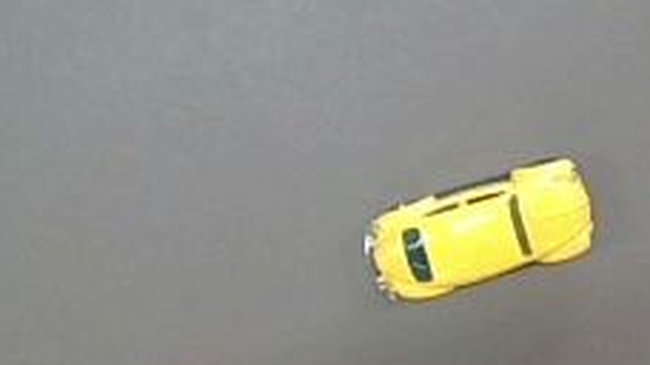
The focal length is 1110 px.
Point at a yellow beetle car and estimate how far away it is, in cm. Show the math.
Location: (460, 235)
Opposite edges: (370, 266), (588, 199)
Size in the image = sqrt((588 - 370)**2 + (266 - 199)**2) = 228 px
Actual size ~ 10.9 cm
Depth = focal length * actual size / size in the image = 1110 * 10.9 / 228 = 53.1 cm
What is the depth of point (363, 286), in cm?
55.1
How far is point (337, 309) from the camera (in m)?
0.552
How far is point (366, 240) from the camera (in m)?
0.548
